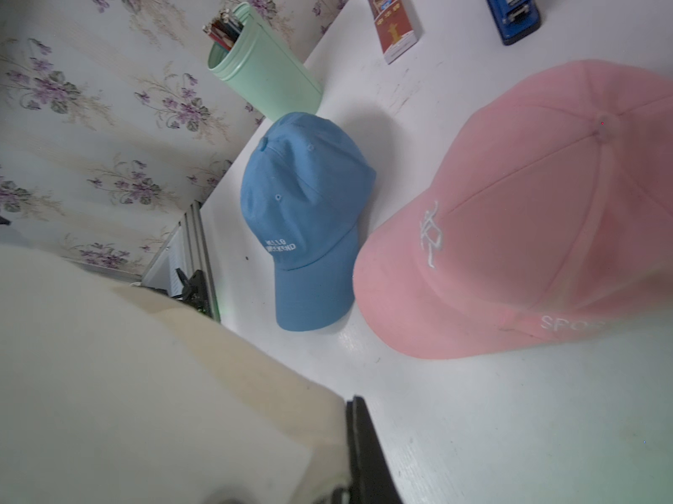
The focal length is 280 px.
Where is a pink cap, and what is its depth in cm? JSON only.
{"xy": [565, 226], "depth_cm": 15.9}
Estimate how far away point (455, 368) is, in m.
0.259
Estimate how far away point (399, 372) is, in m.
0.289
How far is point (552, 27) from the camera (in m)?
0.290
